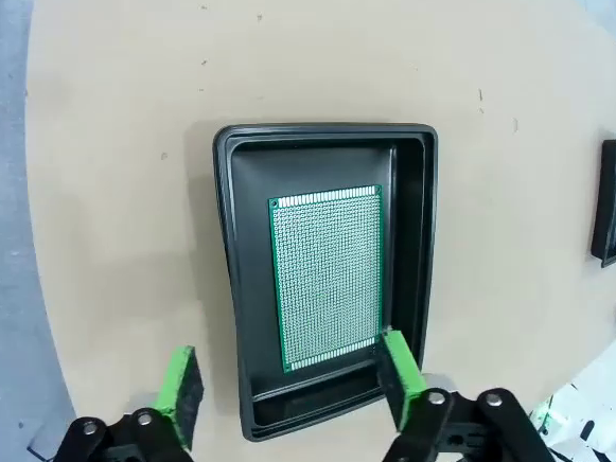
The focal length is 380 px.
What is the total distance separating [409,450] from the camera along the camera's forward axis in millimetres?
79

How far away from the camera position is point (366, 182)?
9.48 inches

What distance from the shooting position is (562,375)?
0.500 m

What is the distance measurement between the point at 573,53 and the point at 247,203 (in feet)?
1.364

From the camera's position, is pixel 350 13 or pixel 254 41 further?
pixel 350 13

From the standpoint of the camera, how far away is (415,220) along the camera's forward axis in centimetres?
24.0

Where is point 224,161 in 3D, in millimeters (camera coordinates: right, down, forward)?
(-39, -32, 173)

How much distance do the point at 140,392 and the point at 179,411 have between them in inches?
4.67

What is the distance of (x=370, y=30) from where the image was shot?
0.220 metres

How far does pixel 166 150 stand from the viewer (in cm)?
18.4

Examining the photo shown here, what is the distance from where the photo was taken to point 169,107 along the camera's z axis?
180 millimetres

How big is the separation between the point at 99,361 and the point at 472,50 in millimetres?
340

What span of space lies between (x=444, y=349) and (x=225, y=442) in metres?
0.202

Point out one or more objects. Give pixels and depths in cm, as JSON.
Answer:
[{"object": "green BCB", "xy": [329, 277], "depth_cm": 24.4}]

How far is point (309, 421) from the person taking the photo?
0.231 meters

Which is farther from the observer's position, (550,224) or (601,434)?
(601,434)

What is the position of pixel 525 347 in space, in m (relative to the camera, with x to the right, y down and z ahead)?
(0.263, 0.138, 0.397)

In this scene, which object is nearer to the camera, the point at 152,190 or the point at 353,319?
the point at 152,190
